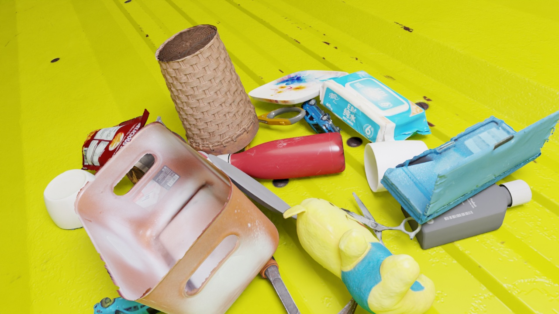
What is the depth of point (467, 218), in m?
0.570
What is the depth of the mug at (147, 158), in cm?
77.1
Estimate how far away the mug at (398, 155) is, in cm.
64.3
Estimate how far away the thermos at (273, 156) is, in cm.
72.6
